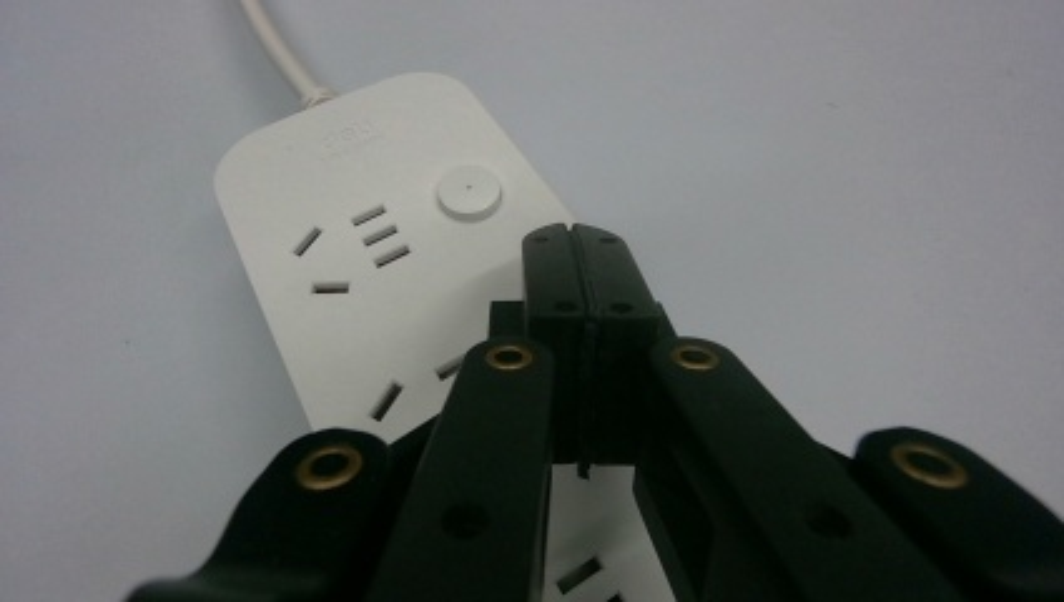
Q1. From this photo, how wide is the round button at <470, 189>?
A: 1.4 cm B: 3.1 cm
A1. A: 1.4 cm

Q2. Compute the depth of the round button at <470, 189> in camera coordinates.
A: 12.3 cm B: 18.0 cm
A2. A: 12.3 cm

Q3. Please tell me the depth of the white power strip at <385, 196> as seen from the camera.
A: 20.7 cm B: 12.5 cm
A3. B: 12.5 cm

